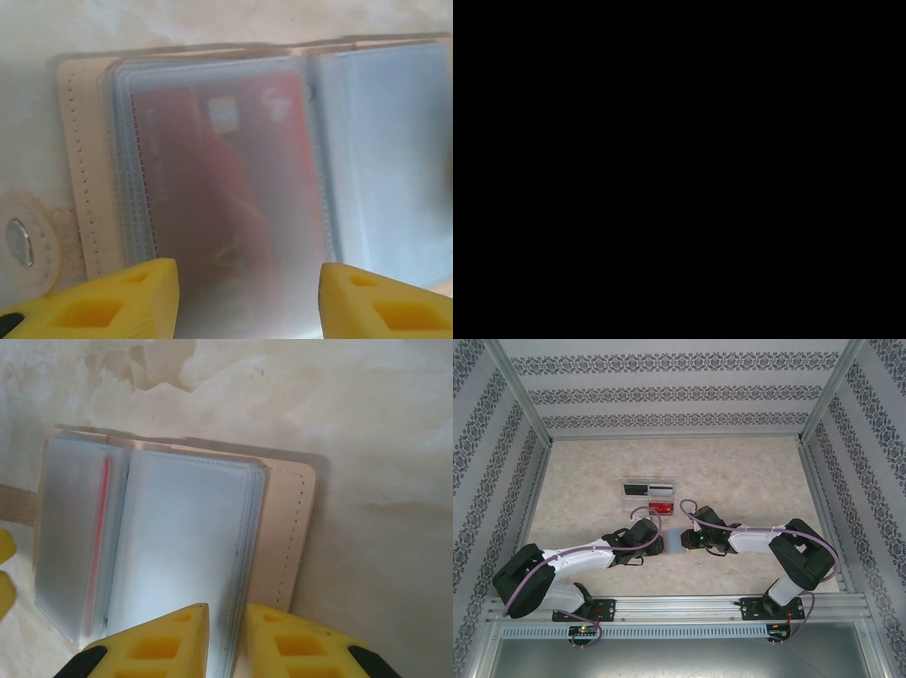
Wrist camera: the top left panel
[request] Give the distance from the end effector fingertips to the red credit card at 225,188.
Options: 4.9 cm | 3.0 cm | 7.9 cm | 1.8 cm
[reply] 3.0 cm
